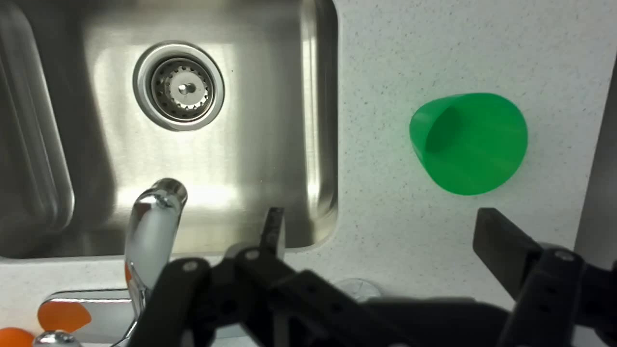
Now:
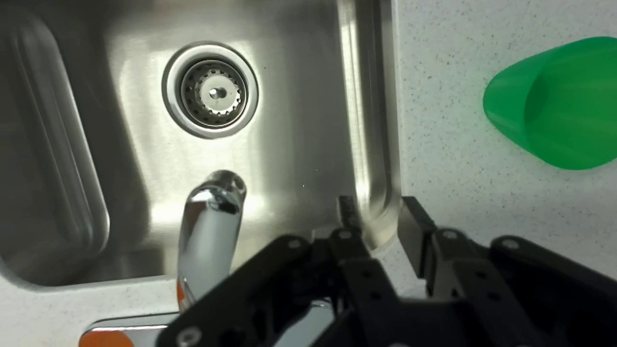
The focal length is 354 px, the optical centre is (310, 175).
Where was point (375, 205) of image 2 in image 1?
[322, 204]
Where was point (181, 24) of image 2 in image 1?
[155, 22]
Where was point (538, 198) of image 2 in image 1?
[450, 212]
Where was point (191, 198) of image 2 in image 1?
[139, 200]
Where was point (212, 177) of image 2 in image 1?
[157, 185]
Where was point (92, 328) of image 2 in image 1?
[52, 299]
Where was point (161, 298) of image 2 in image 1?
[117, 275]
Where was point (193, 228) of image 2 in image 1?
[138, 224]
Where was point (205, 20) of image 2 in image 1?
[178, 20]
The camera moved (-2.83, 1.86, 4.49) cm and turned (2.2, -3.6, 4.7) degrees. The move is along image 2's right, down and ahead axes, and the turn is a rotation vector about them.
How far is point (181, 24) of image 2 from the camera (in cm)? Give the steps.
Match in image 1: (155, 22)
Lens distortion: small
Corrected for the turn = (155, 22) rotated by (-2.2, 3.6, -4.7) degrees = (172, 53)
Disparity in y = 53 - 24 = 29 px
Pixels from centre = 53 - 175 = -122 px
Depth = (focal length * move down - pixels from centre * move ahead) / disparity = (354 * 1.86 - (-122) * 4.49) / 29 = (658.44 - (-547.78)) / 29 = 1206.22 / 29 = 41.6 cm
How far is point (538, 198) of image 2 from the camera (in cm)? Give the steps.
Match in image 1: (450, 212)
Lens distortion: small
Corrected for the turn = (450, 212) rotated by (-2.2, 3.6, -4.7) degrees = (480, 214)
Disparity in x = 480 - 538 = -58 px
Pixels from centre = 480 - 310 = 170 px
Depth = (focal length * move right - pixels from centre * move ahead) / disparity = (354 * (-2.83) - 170 * 4.49) / (-58) = (-1001.82 - 763.3) / (-58) = -1765.12 / (-58) = 30.4 cm
